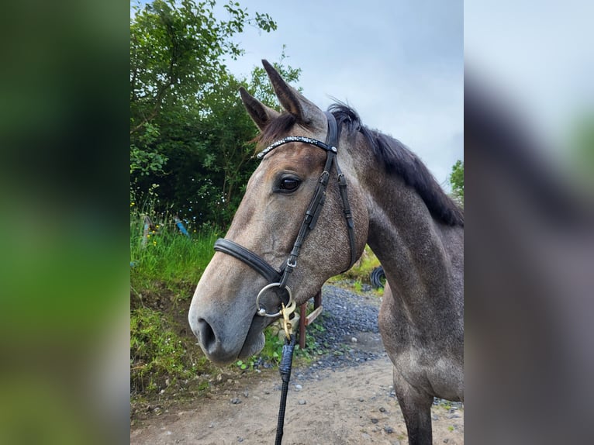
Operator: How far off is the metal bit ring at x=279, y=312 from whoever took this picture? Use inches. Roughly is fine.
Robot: 29 inches.
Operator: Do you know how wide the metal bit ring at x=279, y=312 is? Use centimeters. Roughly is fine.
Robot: 7 centimeters.
